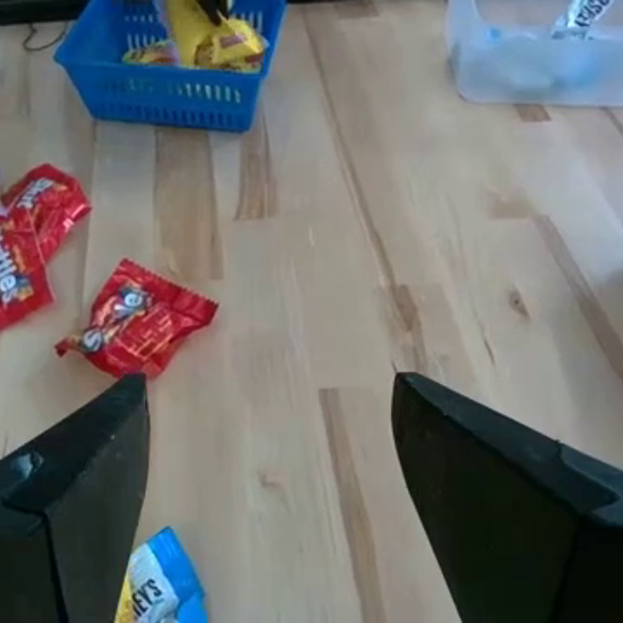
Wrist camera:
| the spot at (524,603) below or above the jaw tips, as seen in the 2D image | below |
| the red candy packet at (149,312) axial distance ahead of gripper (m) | 0.202 |
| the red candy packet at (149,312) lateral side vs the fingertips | left |
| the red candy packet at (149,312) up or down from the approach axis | down |
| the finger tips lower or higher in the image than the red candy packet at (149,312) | lower |
